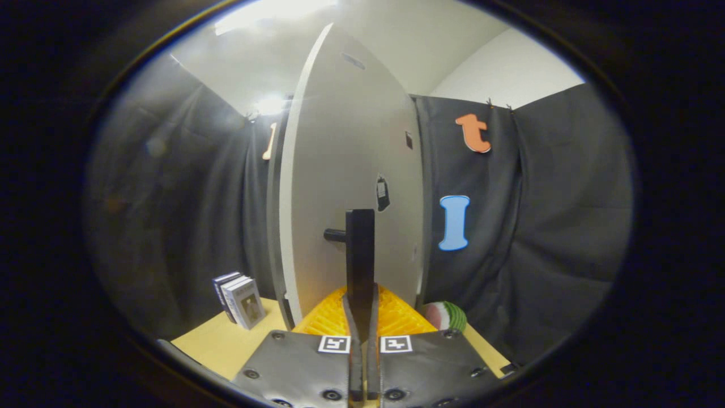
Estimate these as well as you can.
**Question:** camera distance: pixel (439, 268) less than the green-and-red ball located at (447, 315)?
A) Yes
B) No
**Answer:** B)

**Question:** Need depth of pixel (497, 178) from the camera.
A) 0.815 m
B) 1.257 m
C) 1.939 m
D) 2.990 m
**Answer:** A)

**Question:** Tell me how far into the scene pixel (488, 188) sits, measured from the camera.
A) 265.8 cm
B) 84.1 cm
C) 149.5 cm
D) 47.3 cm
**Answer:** B)

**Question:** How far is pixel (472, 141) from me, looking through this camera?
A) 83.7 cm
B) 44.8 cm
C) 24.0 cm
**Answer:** A)

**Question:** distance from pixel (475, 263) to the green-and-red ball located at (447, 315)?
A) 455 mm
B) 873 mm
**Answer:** A)

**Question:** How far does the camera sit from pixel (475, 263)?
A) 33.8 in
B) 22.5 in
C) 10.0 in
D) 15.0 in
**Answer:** A)

